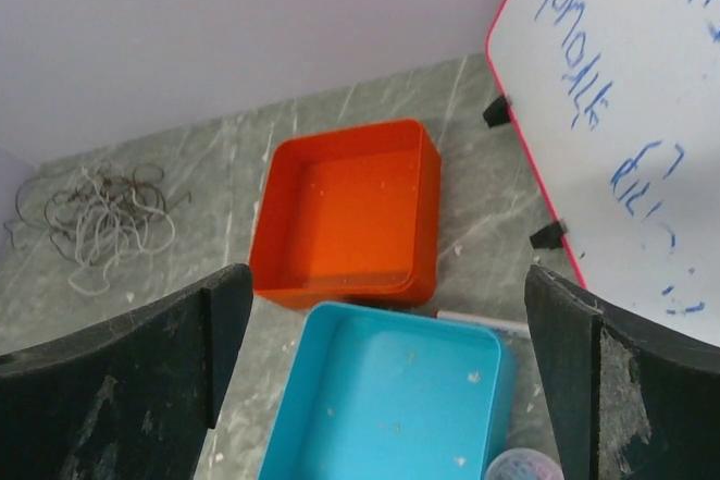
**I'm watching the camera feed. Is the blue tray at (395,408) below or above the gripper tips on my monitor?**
below

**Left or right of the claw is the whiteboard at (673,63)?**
right

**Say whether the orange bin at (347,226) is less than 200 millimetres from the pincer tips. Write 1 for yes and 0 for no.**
0

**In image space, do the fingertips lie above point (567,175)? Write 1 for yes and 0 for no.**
0

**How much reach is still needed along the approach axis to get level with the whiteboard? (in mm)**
roughly 186 millimetres

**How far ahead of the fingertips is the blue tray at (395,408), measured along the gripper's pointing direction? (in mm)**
roughly 60 millimetres

